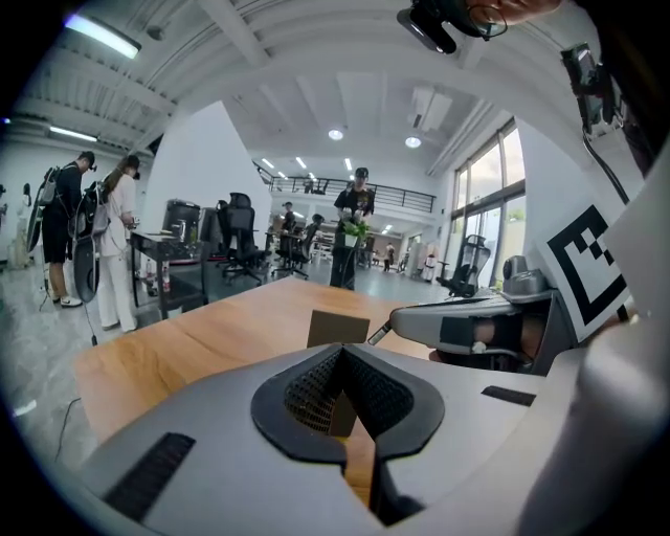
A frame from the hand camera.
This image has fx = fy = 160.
1. Estimate the real-world distance between the brown box at column 338, row 327 and pixel column 407, row 218.
approximately 6.17 m
2. I need to know: is pixel column 407, row 218 nearer the camera than the brown box at column 338, row 327 is? Yes or no?
no
3. distance pixel column 202, row 201 and pixel column 232, row 143
approximately 1.57 m
4. In this picture, how far from the camera is pixel column 220, row 170?
approximately 2.50 m
5. Say the depth of pixel column 248, row 176.
approximately 3.46 m
6. Of the two, pixel column 322, row 121 and pixel column 232, row 143, which is closest to the camera?
pixel column 232, row 143
7. Need depth of pixel column 253, row 313 from the camera.
approximately 0.46 m
